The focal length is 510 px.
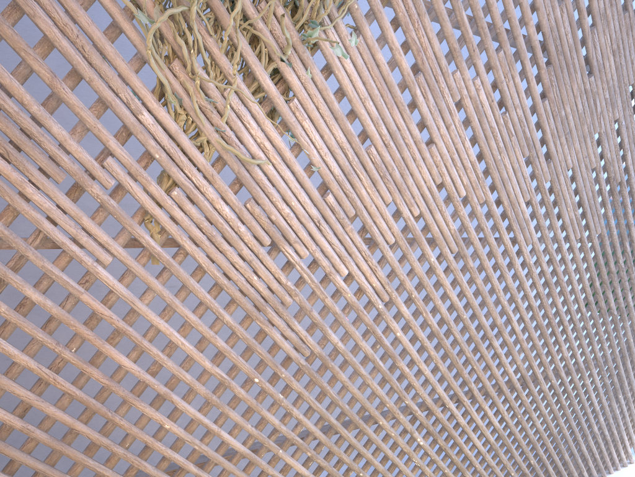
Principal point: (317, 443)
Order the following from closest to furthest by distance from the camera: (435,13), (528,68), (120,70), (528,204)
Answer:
(120,70) < (435,13) < (528,68) < (528,204)

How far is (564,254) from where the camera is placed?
104 inches

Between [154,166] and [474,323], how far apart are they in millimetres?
2644

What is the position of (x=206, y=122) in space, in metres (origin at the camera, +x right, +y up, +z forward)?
(-0.31, 0.91, 1.44)

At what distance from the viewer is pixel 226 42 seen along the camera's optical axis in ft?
4.52

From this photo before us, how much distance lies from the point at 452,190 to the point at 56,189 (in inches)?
58.2

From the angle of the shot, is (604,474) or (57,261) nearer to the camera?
(57,261)

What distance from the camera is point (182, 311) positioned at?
1584 millimetres

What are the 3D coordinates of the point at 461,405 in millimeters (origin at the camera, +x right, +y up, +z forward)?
(751, 202, 2670)

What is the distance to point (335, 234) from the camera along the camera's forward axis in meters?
1.83

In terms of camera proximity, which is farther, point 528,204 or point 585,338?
point 585,338

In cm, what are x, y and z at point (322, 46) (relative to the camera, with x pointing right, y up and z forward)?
(1, 122, 157)

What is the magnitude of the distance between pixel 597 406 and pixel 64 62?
357 centimetres

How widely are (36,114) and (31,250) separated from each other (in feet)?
1.02

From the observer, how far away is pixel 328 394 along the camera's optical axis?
2.05 m

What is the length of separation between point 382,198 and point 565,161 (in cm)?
115

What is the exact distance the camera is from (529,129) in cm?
221

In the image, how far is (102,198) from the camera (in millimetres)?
1356

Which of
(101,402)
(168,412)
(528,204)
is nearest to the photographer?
(101,402)

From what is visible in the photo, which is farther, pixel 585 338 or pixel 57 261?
pixel 585 338

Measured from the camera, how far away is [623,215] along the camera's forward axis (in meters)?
2.98

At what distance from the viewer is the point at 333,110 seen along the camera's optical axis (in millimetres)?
1655

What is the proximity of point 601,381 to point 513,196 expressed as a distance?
1750 millimetres
